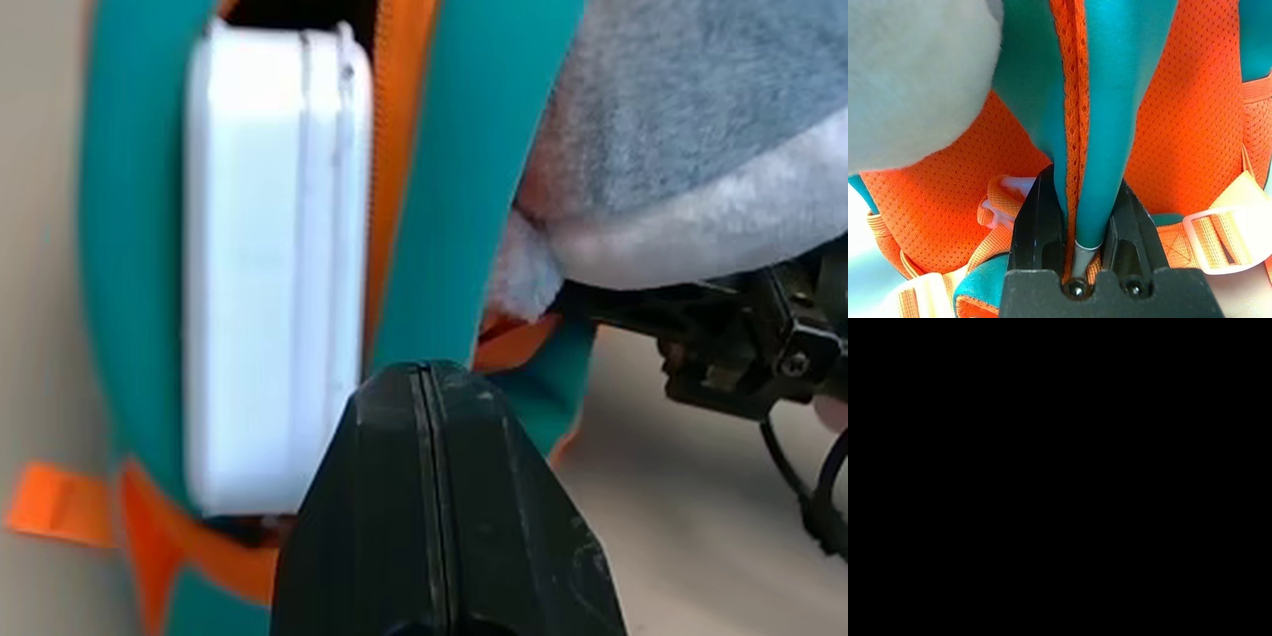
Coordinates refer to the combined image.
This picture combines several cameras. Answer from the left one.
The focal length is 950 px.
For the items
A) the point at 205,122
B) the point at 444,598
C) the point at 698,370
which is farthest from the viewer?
the point at 698,370

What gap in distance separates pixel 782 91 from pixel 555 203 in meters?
0.042

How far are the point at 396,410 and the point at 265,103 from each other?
66 mm

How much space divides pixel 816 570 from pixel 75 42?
418 mm

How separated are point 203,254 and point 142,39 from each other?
0.119 ft

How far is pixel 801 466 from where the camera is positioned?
0.407 meters

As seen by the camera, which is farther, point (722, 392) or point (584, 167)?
point (722, 392)

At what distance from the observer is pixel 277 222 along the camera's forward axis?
0.152 m

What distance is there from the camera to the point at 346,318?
158 mm

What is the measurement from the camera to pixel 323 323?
157 mm

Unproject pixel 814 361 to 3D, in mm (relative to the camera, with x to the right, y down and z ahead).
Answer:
(96, 11, 239)

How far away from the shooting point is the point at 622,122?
6.61 inches

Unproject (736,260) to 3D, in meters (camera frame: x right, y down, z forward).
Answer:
(0.058, -0.011, 0.181)

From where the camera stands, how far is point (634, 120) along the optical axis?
167mm

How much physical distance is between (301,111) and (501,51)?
33 mm

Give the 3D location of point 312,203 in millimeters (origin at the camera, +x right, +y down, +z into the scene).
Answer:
(-18, -18, 152)

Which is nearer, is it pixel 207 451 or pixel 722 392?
pixel 207 451

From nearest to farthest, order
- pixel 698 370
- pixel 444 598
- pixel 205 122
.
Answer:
pixel 444 598 → pixel 205 122 → pixel 698 370

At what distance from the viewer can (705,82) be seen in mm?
165

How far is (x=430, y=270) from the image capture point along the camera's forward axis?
0.162 m

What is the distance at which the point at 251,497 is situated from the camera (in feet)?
0.520

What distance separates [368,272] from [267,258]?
0.061ft

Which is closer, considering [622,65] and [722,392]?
[622,65]
